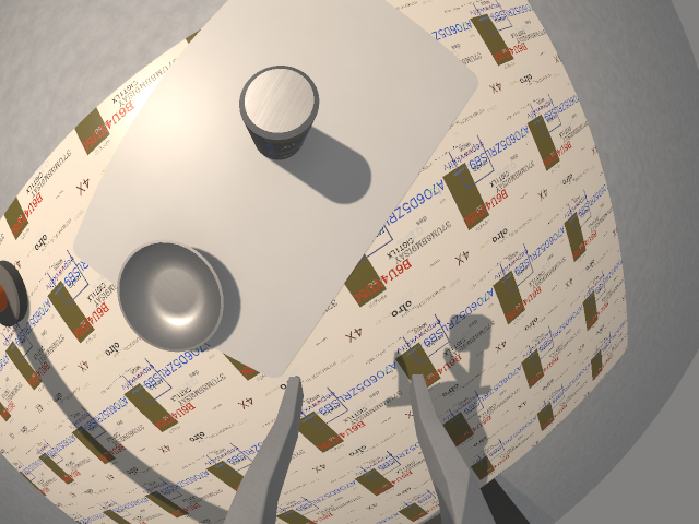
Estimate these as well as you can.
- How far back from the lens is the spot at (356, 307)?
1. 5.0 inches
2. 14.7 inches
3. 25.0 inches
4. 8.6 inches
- 2
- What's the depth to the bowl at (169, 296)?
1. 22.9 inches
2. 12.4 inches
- 2
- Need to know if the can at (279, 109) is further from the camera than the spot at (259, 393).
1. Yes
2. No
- 2
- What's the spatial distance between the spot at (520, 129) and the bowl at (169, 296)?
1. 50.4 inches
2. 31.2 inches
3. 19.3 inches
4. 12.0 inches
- 3
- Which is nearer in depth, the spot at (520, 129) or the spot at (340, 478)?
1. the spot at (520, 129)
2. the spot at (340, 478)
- 1
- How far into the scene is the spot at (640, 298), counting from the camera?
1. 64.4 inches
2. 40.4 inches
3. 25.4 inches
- 1
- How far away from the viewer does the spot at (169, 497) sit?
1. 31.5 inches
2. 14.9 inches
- 2
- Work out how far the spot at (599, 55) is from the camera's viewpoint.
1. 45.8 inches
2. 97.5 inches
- 1
